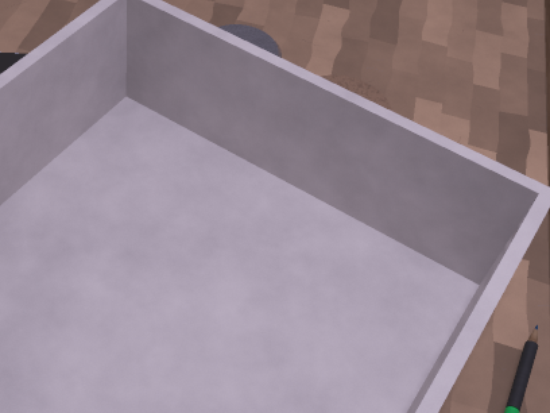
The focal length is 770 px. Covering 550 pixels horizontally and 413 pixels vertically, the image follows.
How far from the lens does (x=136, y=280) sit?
24.75 inches

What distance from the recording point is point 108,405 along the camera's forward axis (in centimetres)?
55.1

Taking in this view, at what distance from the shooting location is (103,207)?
2.210 ft

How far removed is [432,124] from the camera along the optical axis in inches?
32.04

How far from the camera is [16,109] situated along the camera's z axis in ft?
2.019

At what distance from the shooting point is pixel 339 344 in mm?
619

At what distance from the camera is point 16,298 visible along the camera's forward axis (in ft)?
1.961

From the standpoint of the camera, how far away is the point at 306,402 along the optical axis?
1.904ft

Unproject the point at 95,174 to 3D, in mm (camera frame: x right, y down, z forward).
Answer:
(-164, -29, 697)

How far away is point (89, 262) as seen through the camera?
63.3cm

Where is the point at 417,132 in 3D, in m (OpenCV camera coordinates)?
(0.108, -0.055, 0.619)

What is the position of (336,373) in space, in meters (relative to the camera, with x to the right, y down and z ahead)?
(0.047, 0.130, 0.602)
